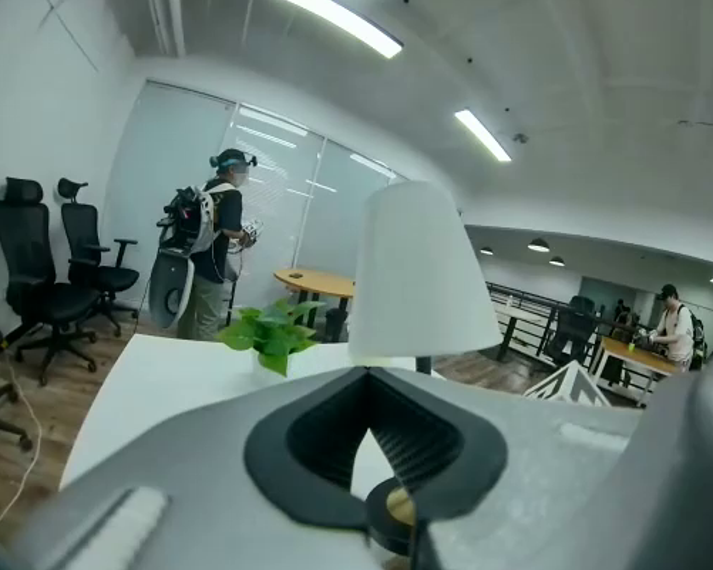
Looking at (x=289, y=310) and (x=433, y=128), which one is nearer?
(x=289, y=310)

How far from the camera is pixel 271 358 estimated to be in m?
0.41

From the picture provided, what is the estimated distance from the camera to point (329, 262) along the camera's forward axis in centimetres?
264.3

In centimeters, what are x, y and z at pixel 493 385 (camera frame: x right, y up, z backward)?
(141.7, -109.7, -195.0)

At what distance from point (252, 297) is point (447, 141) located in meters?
3.69

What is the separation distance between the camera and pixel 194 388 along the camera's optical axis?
0.37 meters

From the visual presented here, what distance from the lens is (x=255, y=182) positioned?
1.98 metres

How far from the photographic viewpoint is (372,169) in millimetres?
2574

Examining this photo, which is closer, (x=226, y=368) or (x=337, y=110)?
(x=226, y=368)

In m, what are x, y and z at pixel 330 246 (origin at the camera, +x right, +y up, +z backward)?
(-0.317, 0.469, -2.592)

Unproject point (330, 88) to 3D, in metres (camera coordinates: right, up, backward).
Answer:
(-0.335, 2.373, -1.983)

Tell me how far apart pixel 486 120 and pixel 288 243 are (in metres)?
3.26

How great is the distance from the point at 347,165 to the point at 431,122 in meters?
1.55

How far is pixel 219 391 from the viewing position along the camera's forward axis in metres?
0.39

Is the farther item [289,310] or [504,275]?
[504,275]

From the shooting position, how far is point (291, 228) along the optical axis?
2.30 meters

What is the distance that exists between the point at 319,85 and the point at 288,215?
5.413ft

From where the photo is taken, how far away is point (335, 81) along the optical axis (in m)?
1.96

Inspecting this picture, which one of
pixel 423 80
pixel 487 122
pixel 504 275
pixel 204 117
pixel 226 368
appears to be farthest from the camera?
pixel 504 275

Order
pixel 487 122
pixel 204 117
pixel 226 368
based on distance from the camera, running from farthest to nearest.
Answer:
pixel 487 122
pixel 204 117
pixel 226 368

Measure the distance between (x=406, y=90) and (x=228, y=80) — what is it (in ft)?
7.03

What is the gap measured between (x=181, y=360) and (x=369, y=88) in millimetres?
3265

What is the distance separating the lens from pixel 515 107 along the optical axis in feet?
6.13
